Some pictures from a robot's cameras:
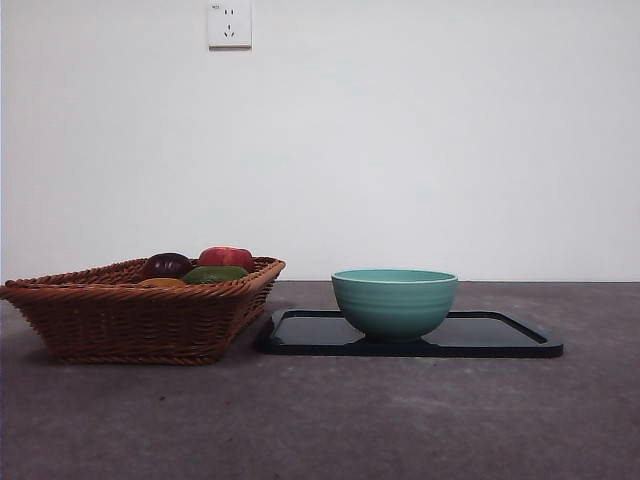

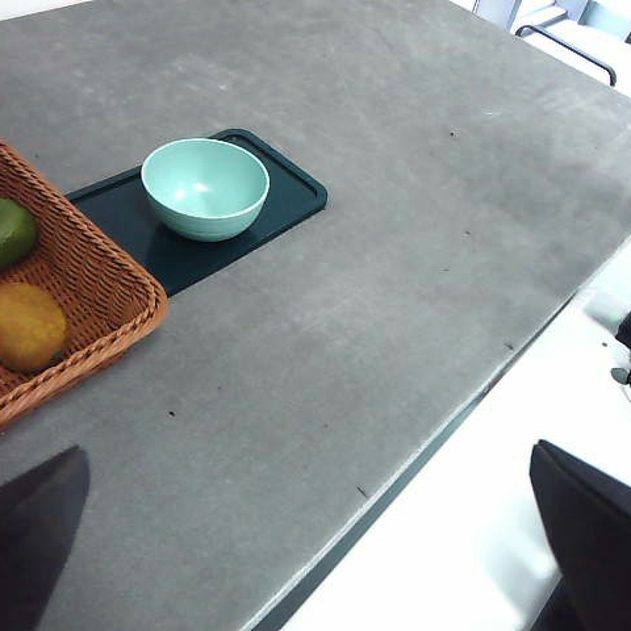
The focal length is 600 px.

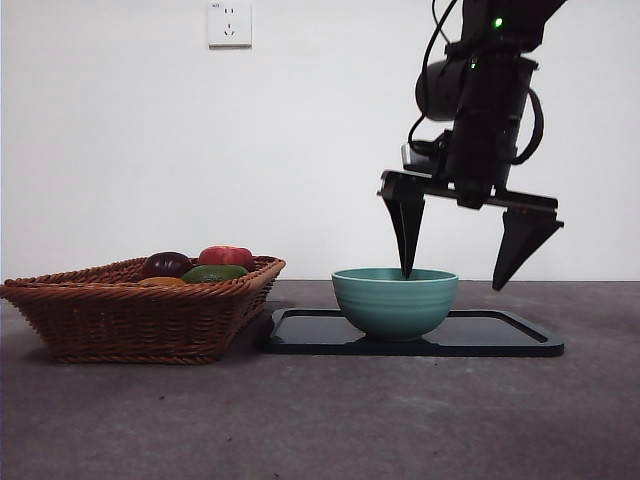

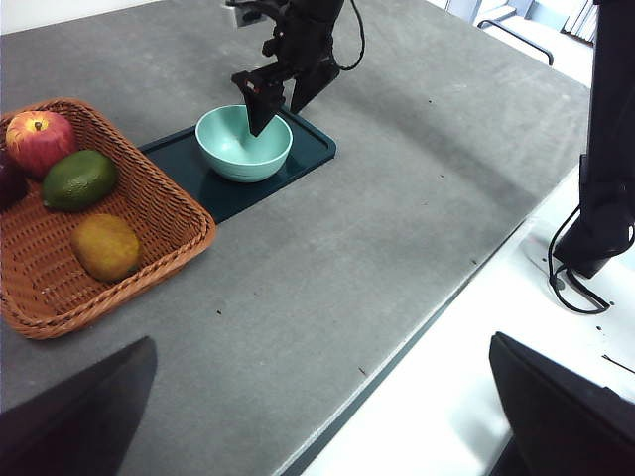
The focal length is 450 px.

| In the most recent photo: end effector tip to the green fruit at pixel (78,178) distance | 18 in |
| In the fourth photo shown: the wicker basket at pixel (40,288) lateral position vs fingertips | 11 in to the left |
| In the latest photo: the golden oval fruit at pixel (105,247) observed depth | 17 in |
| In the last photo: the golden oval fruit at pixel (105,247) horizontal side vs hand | left |
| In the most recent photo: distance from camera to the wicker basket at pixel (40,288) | 17 in |
